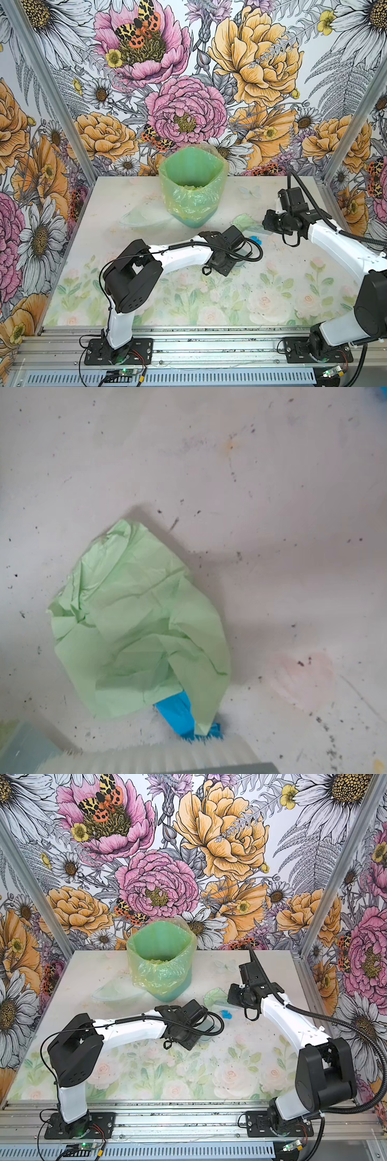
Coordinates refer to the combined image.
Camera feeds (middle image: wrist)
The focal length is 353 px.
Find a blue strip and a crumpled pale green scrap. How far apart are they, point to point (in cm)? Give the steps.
Blue strip: pixel (174, 716), depth ≈ 22.3 cm
Crumpled pale green scrap: pixel (138, 629), depth ≈ 23.2 cm
Offset in the image plane ≈ 5.5 cm
Depth offset = 23.2 - 22.3 = 0.9 cm
Straight-line distance = √(offset in the image plane² + depth offset²) = √(5.5² + 0.9²) = 5.6 cm
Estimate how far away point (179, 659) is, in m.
0.208
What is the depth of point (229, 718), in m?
0.221
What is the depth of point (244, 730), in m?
0.217
